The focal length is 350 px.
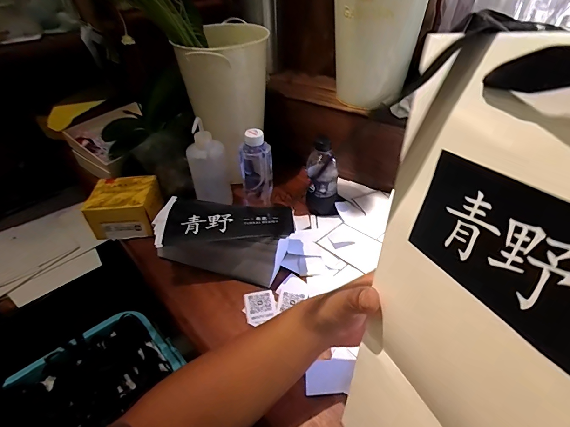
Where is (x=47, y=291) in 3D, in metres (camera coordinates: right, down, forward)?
(-0.605, 0.199, 0.877)

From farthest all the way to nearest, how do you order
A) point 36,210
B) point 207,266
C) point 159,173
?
point 36,210 > point 159,173 > point 207,266

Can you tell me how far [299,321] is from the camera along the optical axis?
0.367 metres

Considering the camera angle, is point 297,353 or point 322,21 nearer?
point 297,353

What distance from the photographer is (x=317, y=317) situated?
350 millimetres

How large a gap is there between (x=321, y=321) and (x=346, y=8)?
20.71 inches

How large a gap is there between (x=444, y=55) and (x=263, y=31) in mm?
516

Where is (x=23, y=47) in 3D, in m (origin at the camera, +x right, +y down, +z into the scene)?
(-0.636, -0.405, 0.838)

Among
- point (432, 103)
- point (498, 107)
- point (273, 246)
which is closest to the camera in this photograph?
point (498, 107)

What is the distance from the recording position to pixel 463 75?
0.217 m

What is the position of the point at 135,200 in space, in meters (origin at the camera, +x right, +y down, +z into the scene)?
(-0.271, -0.023, 0.625)

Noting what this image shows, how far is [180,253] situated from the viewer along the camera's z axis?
0.606 m

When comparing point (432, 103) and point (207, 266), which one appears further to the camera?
point (207, 266)

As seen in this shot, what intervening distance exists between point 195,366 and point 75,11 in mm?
1071

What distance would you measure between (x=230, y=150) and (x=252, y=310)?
0.376 metres

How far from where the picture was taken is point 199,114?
2.344ft

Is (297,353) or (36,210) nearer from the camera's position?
(297,353)

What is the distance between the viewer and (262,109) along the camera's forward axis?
737 millimetres

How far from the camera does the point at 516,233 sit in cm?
18.0

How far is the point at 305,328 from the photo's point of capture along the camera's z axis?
0.363m

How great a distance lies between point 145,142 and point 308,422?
59.3 cm

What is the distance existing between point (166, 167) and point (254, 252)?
11.45 inches

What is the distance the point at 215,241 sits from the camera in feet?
1.773
